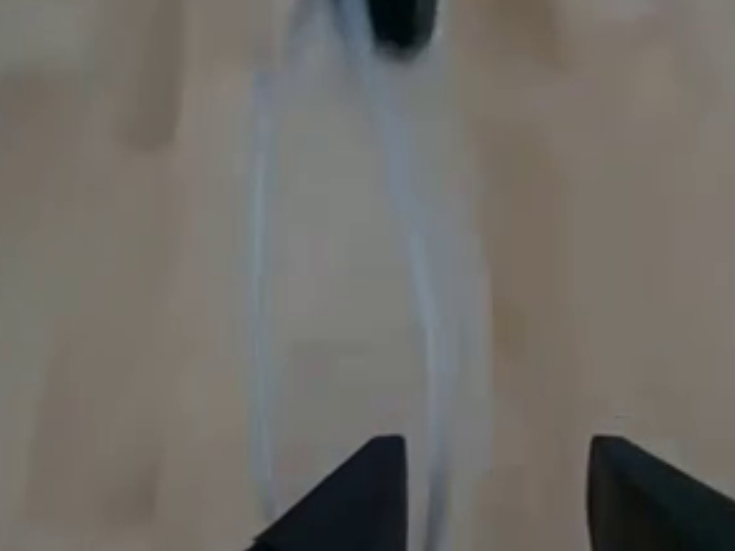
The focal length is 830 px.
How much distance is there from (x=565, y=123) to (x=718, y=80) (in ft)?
0.241

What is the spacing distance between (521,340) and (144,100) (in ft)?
0.636

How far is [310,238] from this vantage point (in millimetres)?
325

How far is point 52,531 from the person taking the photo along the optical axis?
0.887 feet

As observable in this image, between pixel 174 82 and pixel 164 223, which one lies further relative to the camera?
pixel 174 82

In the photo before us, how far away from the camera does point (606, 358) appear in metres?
0.291

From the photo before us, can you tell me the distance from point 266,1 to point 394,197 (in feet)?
0.422

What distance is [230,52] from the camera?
0.381 m

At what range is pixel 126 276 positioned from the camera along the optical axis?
0.321m

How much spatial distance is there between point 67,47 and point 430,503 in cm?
26.4

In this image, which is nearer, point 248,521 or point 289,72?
point 248,521

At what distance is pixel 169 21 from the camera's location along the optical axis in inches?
15.44

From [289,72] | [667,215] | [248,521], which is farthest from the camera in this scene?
[289,72]

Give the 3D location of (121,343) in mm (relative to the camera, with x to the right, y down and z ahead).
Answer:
(-89, 25, 306)

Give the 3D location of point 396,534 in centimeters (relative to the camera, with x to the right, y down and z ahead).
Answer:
(0.3, 2.7, 8.4)

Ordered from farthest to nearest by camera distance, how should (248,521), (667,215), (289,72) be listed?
(289,72)
(667,215)
(248,521)

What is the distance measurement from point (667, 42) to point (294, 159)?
0.576 feet

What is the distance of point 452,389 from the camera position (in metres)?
0.288

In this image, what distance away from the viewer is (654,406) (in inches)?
11.04

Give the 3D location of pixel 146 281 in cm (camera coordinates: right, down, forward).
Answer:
(-8.3, 0.3, 31.9)

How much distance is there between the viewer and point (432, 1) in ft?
0.410

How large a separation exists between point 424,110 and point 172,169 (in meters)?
0.108
